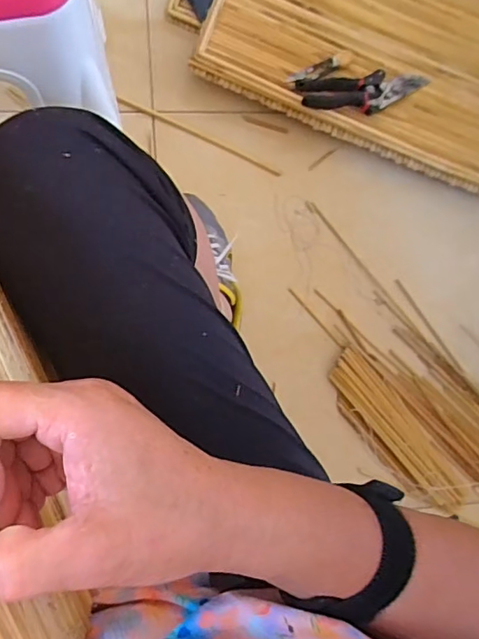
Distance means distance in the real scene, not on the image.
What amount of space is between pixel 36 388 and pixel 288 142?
68.2 centimetres

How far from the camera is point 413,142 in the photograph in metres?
0.778

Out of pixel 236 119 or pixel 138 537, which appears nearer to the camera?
pixel 138 537

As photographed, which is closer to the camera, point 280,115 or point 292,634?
point 292,634

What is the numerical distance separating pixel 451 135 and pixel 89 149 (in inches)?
25.77

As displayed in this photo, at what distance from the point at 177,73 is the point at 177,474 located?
70.0 centimetres

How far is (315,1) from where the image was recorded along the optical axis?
770 millimetres

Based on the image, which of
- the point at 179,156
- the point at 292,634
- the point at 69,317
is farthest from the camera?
the point at 179,156

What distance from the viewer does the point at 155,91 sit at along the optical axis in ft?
2.484

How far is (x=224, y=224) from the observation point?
0.765 metres

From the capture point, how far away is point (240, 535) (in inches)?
7.74

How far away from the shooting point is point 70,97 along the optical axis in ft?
1.255

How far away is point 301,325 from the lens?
77.7cm

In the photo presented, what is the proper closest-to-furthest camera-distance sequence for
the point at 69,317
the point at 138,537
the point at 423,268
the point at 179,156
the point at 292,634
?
1. the point at 138,537
2. the point at 292,634
3. the point at 69,317
4. the point at 179,156
5. the point at 423,268

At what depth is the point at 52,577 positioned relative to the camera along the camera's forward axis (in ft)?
0.509

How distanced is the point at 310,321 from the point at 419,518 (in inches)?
20.50

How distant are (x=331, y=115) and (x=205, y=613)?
26.08 inches

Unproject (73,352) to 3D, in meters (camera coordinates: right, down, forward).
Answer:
(-0.096, 0.020, 0.291)

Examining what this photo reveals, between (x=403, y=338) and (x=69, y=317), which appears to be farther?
(x=403, y=338)

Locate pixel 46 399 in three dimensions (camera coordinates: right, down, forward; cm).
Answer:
(-6.9, 2.9, 17.9)

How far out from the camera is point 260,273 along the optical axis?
0.771 m

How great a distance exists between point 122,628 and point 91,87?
365mm

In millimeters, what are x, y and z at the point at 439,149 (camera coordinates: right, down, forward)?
(272, -232, 784)
